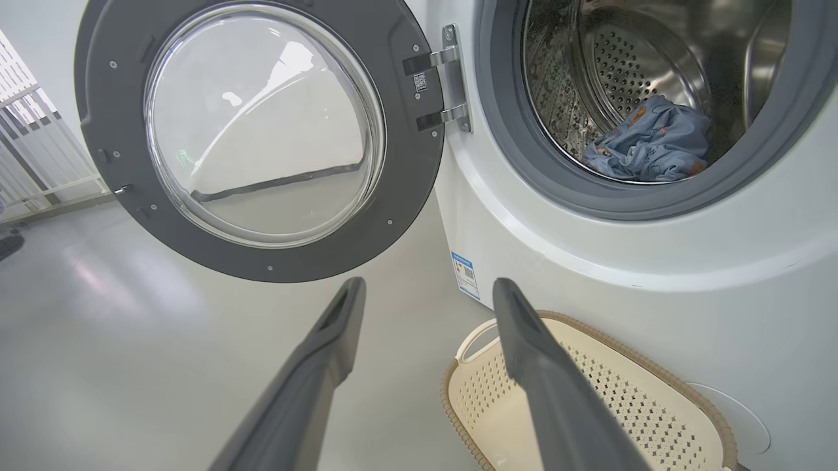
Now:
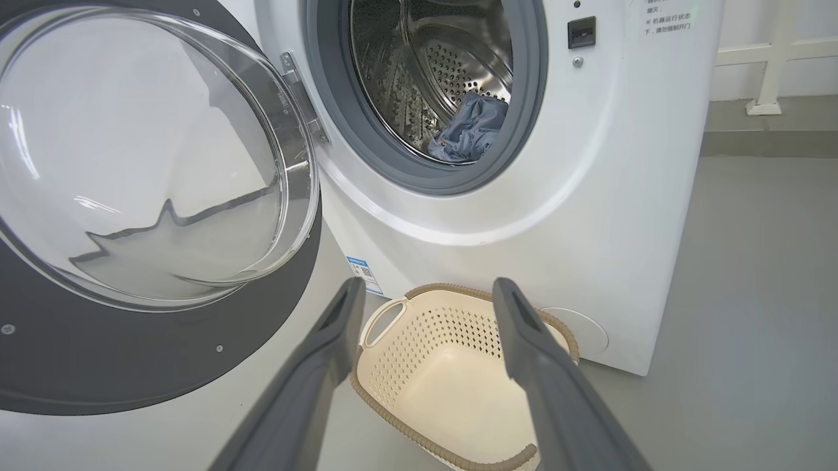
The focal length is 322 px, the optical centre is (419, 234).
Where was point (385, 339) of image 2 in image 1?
[482, 357]
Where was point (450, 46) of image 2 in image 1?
[628, 34]
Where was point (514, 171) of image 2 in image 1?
[720, 214]
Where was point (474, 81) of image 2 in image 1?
[647, 80]
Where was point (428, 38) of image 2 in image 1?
[601, 23]
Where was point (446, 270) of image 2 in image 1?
[569, 300]
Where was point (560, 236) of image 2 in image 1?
[764, 312]
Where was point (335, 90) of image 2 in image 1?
[493, 72]
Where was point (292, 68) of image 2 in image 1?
[453, 43]
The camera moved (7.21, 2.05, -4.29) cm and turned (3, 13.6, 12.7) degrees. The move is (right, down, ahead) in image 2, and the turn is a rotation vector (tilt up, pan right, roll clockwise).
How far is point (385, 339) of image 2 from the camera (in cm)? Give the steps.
Match in image 1: (482, 357)
Lens distortion: small
With the camera's turn undone = (482, 357) rotated by (-3, -13.6, -12.7) degrees = (433, 364)
Parallax in x = 433 - 385 = 48 px
Pixels from centre = 433 - 419 = 14 px
Depth = (focal length * move right - pixels from centre * move ahead) / parallax = (322 * 7.21 - 14 * (-4.29)) / 48 = (2321.62 - (-60.06)) / 48 = 2381.68 / 48 = 49.6 cm
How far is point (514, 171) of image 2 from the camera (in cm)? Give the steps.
Match in image 1: (720, 214)
Lens distortion: too large to triangulate
Estimated depth: about 36.5 cm
